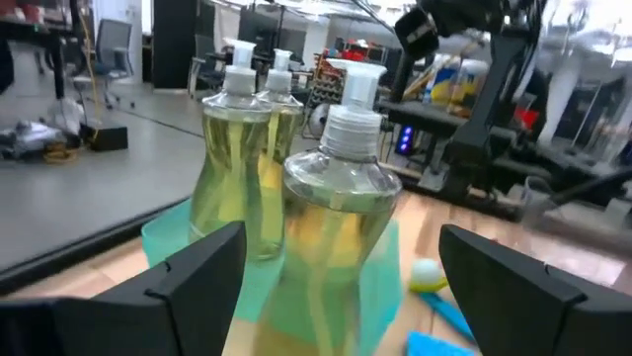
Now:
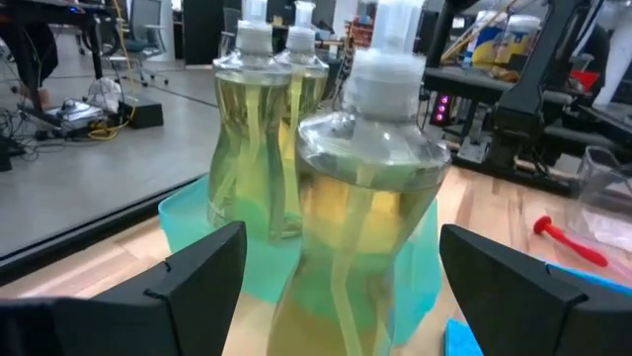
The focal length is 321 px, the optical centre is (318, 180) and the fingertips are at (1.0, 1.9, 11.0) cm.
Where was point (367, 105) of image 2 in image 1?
[338, 148]
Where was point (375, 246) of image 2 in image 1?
[343, 261]
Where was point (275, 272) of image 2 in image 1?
[253, 293]
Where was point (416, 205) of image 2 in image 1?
[375, 225]
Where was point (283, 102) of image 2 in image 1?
[263, 136]
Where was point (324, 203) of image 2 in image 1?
[303, 223]
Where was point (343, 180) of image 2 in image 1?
[319, 204]
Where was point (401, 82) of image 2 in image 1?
[364, 132]
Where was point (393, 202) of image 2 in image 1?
[357, 222]
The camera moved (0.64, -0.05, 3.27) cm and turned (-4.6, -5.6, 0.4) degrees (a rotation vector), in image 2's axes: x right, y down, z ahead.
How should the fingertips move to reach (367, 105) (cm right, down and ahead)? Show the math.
Match in image 1: (338, 148)
Lens distortion: small
Corrected for the turn = (338, 148) rotated by (4.6, 5.6, -0.4) degrees = (370, 121)
Parallax in y = 121 - 105 = 16 px
Pixels from centre = 121 - 180 = -59 px
Depth = (focal length * move down - pixels from centre * move ahead) / parallax = (321 * (-0.05) - (-59) * 3.27) / 16 = (-16.05 - (-192.93)) / 16 = 176.88 / 16 = 11.1 cm
Right of the camera = (x - centre x) * depth / focal length = (367 - 318) * 11.1 / 321 = 1.7 cm
Down from the camera = (y - centre y) * depth / focal length = (105 - 180) * 11.1 / 321 = -2.6 cm
From the fingertips = (right, down, depth) - fingertips = (1.7, -2.6, 11.1) - (1.0, 1.9, 11.0) = (0.7, -4.5, 0.1) cm
Would the fingertips close on that exact spot? no
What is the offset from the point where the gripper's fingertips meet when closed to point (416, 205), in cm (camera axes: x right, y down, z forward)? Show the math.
Match in image 1: (375, 225)
Lens distortion: small
Corrected for the turn = (375, 225) rotated by (4.6, 5.6, -0.4) degrees = (408, 199)
Parallax in x = 408 - 416 = -8 px, too small to triangulate
Estimated depth ≈ 12.1 cm
Right of the camera = (x - centre x) * depth / focal length = (416 - 318) * 12.1 / 321 = 3.7 cm
Down from the camera = (y - centre y) * depth / focal length = (205 - 180) * 12.1 / 321 = 0.9 cm
From the fingertips = (right, down, depth) - fingertips = (3.7, 0.9, 12.1) - (1.0, 1.9, 11.0) = (2.7, -1.0, 1.1) cm
Would the fingertips close on that exact spot? maybe
